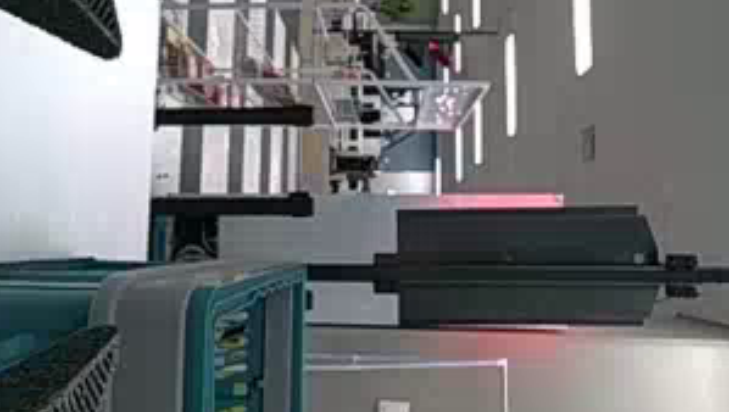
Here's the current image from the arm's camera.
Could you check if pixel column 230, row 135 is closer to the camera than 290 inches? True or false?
true
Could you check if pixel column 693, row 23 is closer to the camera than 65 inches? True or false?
false
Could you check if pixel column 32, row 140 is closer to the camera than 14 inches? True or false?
false
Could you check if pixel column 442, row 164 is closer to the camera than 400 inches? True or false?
true
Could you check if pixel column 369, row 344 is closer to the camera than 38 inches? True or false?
false
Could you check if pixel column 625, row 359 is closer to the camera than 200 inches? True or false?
true
